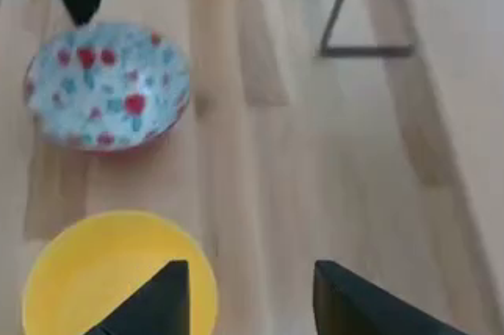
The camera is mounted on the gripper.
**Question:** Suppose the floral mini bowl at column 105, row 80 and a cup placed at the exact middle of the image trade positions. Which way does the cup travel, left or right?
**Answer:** Left.

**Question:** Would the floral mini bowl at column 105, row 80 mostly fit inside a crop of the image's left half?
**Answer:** Yes.

